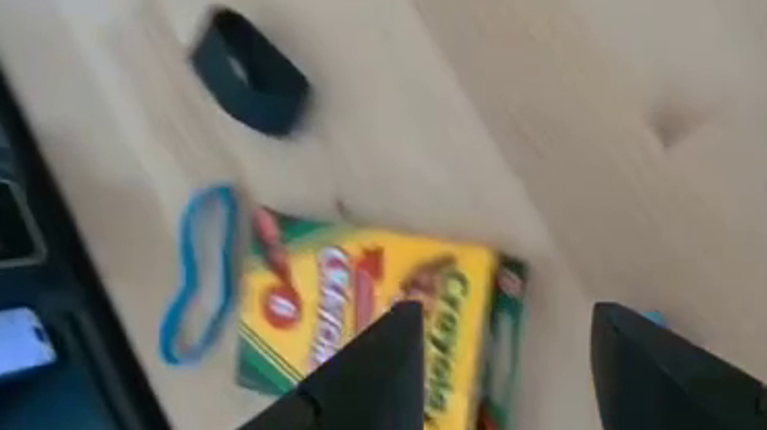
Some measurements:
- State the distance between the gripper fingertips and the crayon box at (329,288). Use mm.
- Roughly 157 mm
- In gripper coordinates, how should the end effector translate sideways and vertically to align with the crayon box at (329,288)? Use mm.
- Left: 58 mm / down: 59 mm
